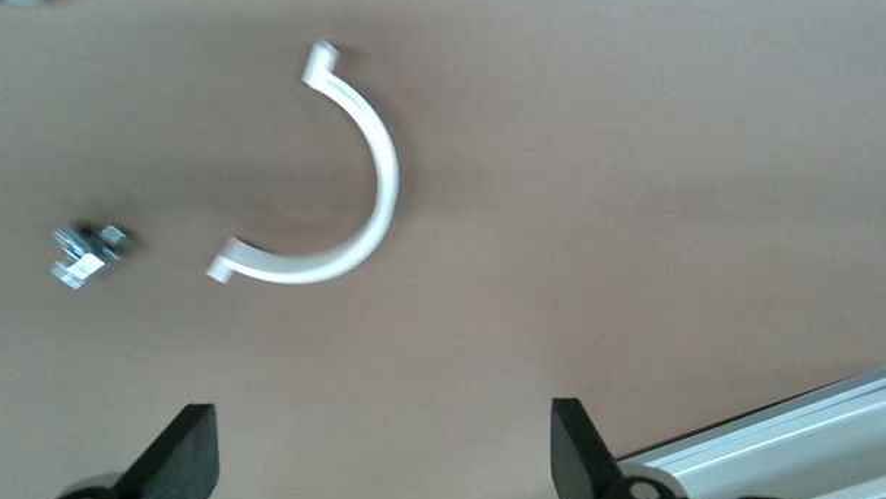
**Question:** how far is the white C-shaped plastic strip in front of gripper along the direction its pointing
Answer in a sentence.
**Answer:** In the gripper's forward direction, the gap from the tips to the white C-shaped plastic strip measures 26.4 cm.

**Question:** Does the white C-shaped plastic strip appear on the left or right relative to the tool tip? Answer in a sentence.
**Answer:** In the photo, the white C-shaped plastic strip is found to the left of the gripper.

